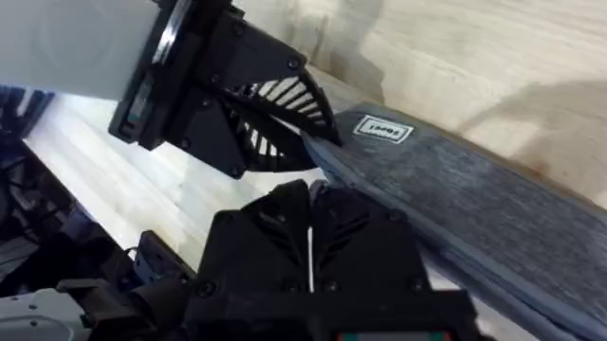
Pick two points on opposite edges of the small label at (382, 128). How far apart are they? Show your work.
Actual size ≈ 3.6 cm
Endpoints: (357, 123), (408, 135)
Size in the image = √((408 − 357)² + (135 − 123)²) = 52 px
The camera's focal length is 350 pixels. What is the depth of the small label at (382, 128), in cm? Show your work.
Depth = focal length × actual size ÷ size in the image = 350 × 3.6 ÷ 52 = 24.2 cm
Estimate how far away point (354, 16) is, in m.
0.29
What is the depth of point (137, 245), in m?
0.48
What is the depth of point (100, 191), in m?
0.54
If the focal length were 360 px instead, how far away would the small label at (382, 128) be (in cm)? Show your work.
Depth = focal length × actual size ÷ size in the image = 360 × 3.6 ÷ 52 = 24.9 cm
